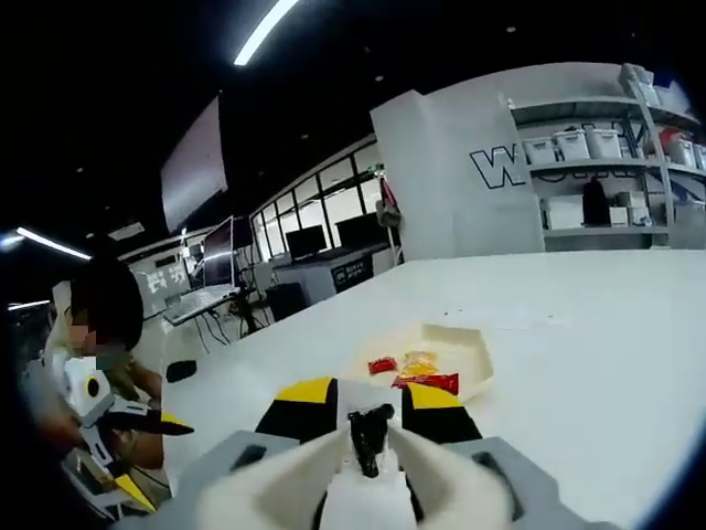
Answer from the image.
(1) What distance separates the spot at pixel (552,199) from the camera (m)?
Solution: 0.626
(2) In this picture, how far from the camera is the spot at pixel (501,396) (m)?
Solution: 0.139
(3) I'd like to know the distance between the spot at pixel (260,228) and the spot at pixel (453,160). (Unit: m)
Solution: 2.812
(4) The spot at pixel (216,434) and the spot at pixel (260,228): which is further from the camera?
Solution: spot at pixel (260,228)
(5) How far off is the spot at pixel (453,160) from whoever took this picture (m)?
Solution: 0.981
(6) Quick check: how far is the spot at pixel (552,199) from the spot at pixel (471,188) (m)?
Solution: 0.409
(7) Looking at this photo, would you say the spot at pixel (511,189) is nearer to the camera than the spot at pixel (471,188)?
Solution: yes
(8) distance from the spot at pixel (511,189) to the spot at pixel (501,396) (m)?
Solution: 0.988
